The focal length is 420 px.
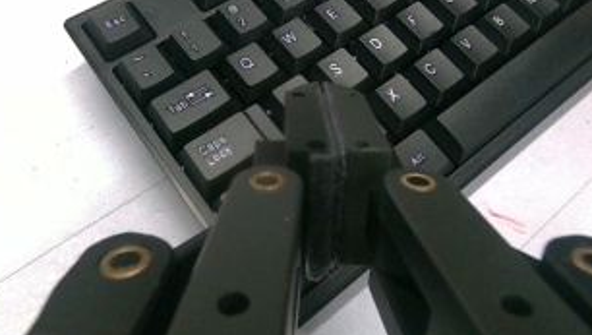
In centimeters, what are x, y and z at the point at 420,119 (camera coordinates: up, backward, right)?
(1.6, -14.0, 4.2)

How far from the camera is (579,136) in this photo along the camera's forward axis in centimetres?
16.3

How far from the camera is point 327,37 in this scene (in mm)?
148

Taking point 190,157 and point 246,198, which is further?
point 190,157

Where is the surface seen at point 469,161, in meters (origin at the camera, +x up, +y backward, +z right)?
(0.002, -0.139, 0.057)

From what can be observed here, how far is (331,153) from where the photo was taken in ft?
0.251

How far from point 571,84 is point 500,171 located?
0.043 m

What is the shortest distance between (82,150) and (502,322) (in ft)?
0.450

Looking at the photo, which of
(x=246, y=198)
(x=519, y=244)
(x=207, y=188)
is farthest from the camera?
(x=519, y=244)

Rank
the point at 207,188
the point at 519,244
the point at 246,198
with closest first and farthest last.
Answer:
1. the point at 246,198
2. the point at 207,188
3. the point at 519,244

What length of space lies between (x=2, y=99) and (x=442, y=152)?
0.506ft

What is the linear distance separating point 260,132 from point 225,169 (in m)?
0.017

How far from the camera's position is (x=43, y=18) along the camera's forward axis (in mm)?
162

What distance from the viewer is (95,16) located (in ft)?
0.458

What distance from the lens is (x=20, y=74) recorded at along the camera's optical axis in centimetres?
15.1

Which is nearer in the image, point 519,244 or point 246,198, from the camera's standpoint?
point 246,198

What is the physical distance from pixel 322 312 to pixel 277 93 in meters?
0.069

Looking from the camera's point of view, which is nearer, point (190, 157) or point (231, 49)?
point (190, 157)

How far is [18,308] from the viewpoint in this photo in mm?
121

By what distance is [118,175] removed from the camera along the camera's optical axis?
5.51 inches

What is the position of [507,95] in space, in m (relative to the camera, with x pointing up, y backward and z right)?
(0.025, -0.145, 0.073)

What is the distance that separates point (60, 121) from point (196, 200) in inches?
2.52

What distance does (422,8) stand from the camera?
0.504ft
